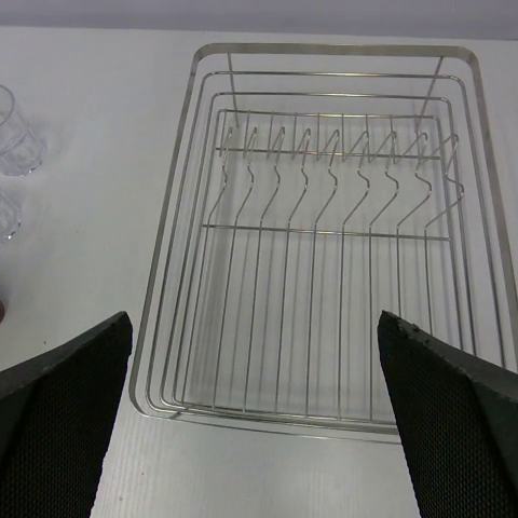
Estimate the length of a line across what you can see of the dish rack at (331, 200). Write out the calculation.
Physical size ≈ 41.8 cm
Opposite edges: (328, 435), (334, 46)
Apparent size = √((334 − 328)² + (435 − 46)²) = 389 px
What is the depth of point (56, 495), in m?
0.094
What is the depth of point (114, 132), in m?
0.575
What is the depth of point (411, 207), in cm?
50.2
